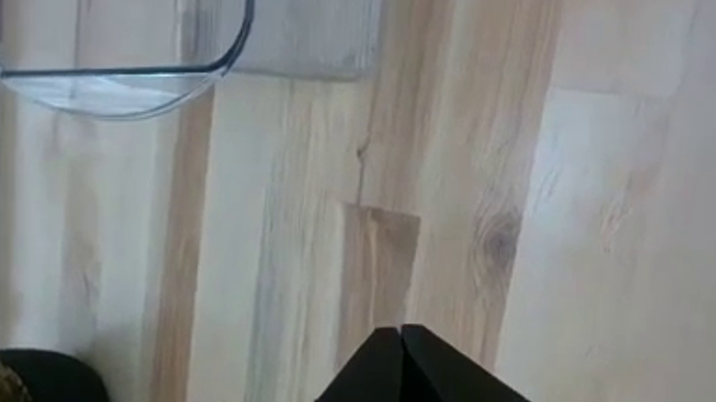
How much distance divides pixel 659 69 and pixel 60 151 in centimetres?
36.2

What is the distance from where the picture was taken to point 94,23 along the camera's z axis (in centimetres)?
38.1

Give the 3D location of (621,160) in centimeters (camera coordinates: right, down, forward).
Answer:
(9.5, -1.4, 22.3)

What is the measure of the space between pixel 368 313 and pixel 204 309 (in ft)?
0.360

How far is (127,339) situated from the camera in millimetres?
376

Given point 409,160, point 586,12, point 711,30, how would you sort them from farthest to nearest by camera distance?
point 409,160 > point 586,12 > point 711,30

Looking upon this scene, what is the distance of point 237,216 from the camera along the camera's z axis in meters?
0.322

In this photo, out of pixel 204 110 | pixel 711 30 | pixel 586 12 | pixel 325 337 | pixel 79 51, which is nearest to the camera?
pixel 711 30

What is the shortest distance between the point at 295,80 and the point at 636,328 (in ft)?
0.613

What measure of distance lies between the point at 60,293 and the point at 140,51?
18.2cm

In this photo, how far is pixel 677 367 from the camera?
0.700 ft

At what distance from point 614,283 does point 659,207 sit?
0.032m

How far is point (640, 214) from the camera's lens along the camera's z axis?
22.0 cm

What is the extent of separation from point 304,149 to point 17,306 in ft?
0.972

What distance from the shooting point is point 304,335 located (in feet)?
0.987

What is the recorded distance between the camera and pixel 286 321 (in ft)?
1.008

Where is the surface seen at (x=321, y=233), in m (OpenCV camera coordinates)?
(-0.018, 0.016, 0.294)

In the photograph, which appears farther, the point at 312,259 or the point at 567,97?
the point at 312,259

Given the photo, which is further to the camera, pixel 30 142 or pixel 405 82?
pixel 30 142

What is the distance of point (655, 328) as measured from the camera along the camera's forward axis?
21.7 centimetres

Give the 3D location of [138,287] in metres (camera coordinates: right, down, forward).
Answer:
(-0.137, 0.054, 0.369)

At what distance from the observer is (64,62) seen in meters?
0.399

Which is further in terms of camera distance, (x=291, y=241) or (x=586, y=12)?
(x=291, y=241)
